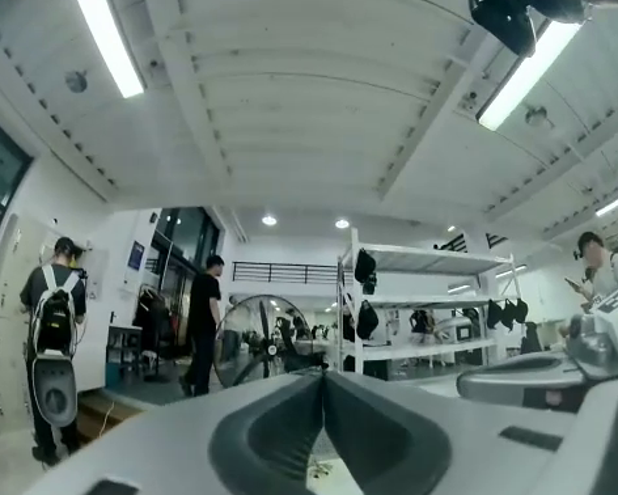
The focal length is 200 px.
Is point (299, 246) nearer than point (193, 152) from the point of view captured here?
No

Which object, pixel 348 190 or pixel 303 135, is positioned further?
pixel 348 190

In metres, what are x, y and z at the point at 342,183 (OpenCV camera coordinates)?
(0.402, -0.789, 2.396)

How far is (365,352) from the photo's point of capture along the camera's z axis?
124.1cm

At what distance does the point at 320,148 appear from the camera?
6.392 feet

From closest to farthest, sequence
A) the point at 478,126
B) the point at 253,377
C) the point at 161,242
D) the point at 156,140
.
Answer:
the point at 253,377
the point at 478,126
the point at 156,140
the point at 161,242

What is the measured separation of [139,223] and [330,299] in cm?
586.8

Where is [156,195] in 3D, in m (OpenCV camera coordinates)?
(-1.987, -0.730, 2.261)

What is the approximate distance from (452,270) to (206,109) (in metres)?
3.013

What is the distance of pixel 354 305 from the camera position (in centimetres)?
135.9

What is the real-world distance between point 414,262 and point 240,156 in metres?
2.132

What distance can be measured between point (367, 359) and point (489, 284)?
2.079m

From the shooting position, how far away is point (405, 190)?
94.49 inches

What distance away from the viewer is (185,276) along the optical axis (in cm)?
482.0

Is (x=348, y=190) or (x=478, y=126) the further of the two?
(x=348, y=190)

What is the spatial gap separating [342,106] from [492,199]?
2.550m

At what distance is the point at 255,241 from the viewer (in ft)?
25.414

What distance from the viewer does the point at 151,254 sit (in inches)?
141.01

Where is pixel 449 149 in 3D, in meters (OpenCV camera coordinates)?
(1.433, -1.069, 1.719)

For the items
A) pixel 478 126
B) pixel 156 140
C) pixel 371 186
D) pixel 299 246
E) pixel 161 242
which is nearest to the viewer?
pixel 478 126

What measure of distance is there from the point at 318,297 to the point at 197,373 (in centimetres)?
533.4

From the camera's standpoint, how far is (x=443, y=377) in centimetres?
154.9

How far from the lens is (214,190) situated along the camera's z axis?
90.07 inches
